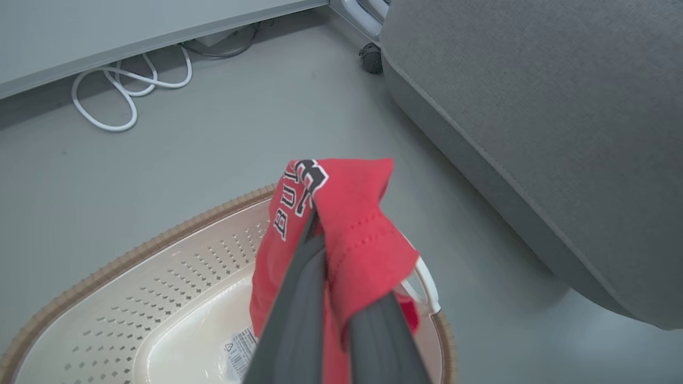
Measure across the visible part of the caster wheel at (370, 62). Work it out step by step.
Physical size: about 6.2 cm
Opposite edges: (369, 43), (372, 73)
Size in the image = sqrt((372 - 369)^2 + (73 - 43)^2) = 30 px
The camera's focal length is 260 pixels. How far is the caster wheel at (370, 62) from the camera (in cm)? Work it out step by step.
Distance = focal length * physical size / size in the image = 260 * 6.2 / 30 = 53.7 cm
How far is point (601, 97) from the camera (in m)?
0.227
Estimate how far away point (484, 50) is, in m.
0.292
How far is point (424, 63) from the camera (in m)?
0.365
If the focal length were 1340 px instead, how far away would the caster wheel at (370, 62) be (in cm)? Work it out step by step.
Distance = focal length * physical size / size in the image = 1340 * 6.2 / 30 = 276.9 cm
